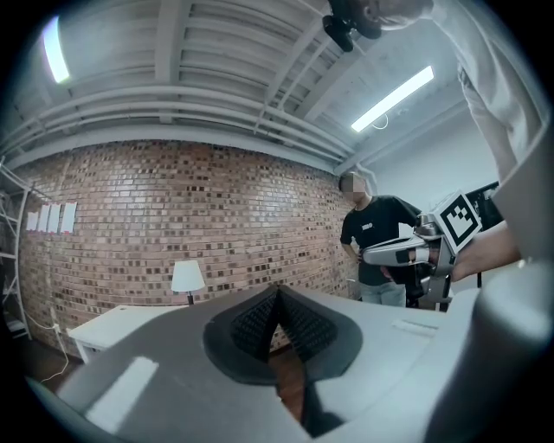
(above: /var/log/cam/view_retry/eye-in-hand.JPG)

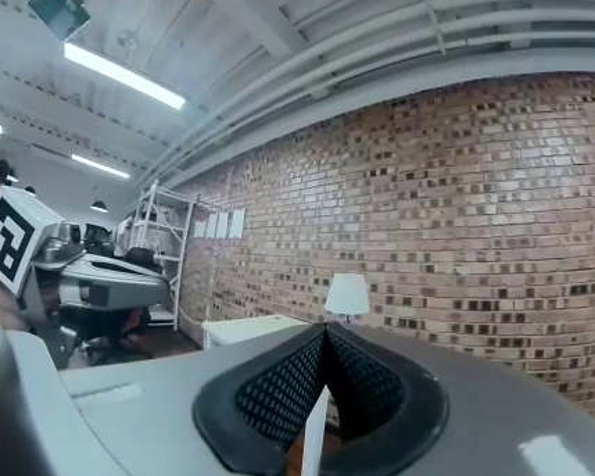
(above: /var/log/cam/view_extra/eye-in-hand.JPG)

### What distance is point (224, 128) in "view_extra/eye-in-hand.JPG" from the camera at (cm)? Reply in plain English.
The depth is 226.9 cm.

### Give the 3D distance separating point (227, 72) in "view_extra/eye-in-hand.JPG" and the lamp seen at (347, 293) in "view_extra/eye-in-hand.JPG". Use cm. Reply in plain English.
Around 241.9 cm, point to point.

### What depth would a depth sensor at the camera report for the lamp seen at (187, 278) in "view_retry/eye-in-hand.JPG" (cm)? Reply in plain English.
I'd estimate 64.9 cm.

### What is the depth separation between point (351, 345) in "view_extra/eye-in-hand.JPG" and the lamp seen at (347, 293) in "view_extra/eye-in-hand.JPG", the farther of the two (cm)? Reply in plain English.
The lamp seen at (347, 293) in "view_extra/eye-in-hand.JPG" is 81.8 cm farther back.

